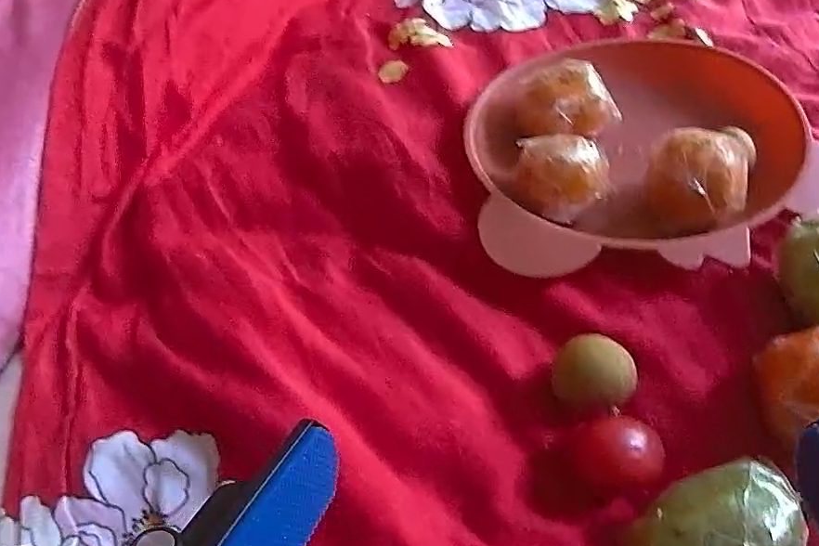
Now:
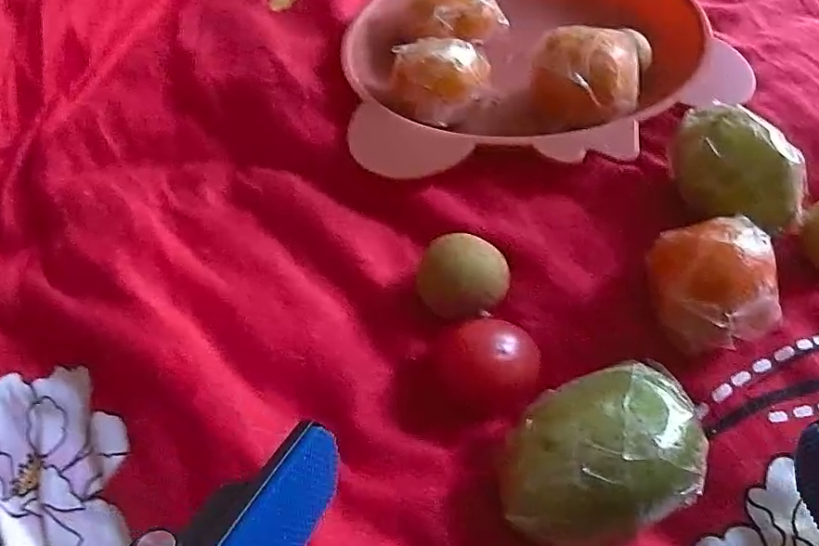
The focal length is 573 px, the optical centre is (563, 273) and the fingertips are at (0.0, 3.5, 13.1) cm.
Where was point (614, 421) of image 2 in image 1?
[735, 514]
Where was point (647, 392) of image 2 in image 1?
[762, 488]
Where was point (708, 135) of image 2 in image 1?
[816, 248]
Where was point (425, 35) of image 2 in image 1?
[548, 130]
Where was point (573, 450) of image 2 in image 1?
[700, 539]
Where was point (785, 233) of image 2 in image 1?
out of view
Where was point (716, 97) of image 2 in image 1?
out of view
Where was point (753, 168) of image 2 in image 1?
out of view
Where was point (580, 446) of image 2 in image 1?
[707, 535]
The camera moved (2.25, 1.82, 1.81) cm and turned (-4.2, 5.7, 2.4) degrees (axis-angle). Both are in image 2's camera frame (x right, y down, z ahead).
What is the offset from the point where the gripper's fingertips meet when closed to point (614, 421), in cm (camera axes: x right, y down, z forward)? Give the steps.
Match in image 1: (735, 514)
Lens distortion: too large to triangulate
Depth by eye ≈ 12.8 cm
Right of the camera = (x - centre x) * depth / focal length = (614 - 563) * 12.8 / 573 = 1.1 cm
Down from the camera = (y - centre y) * depth / focal length = (421 - 273) * 12.8 / 573 = 3.3 cm
Offset = (right, down, depth) - fingertips = (1.1, 3.3, 12.8) - (0.0, 3.5, 13.1) = (1.1, -0.2, -0.3) cm
If I closed now, would that point be between the fingertips? yes
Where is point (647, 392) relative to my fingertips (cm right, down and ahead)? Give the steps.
Match in image 1: (762, 488)
Lens distortion: too large to triangulate
Depth by eye ≈ 13.4 cm
Right of the camera = (x - centre x) * depth / focal length = (647 - 563) * 13.4 / 573 = 2.0 cm
Down from the camera = (y - centre y) * depth / focal length = (392 - 273) * 13.4 / 573 = 2.8 cm
Offset = (right, down, depth) - fingertips = (2.0, 2.8, 13.4) - (0.0, 3.5, 13.1) = (2.0, -0.7, 0.3) cm
If I closed now, would that point be between the fingertips? maybe
